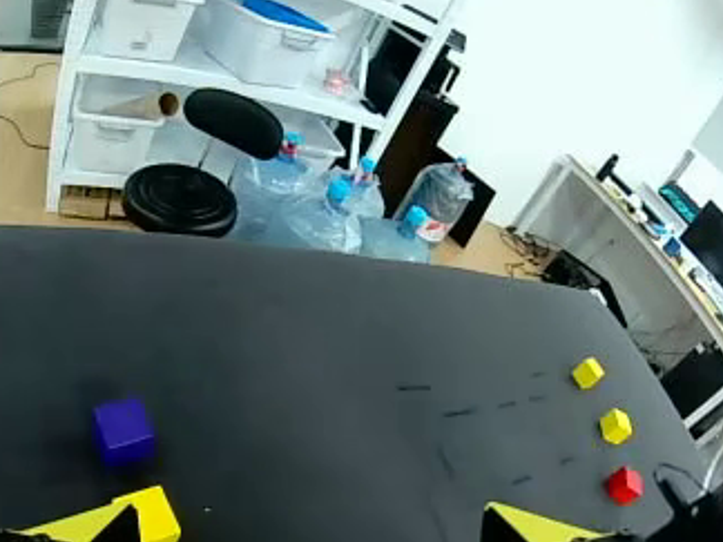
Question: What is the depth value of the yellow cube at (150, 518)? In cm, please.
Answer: 20 cm

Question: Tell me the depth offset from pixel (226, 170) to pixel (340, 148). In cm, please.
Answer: 39 cm

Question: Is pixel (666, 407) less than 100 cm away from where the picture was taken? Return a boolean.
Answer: True

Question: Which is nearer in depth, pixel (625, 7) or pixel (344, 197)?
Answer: Pixel (344, 197)

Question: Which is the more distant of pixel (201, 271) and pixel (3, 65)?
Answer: Pixel (3, 65)

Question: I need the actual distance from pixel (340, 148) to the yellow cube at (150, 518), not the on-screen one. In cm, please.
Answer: 168 cm

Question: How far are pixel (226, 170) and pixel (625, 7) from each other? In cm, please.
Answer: 258 cm

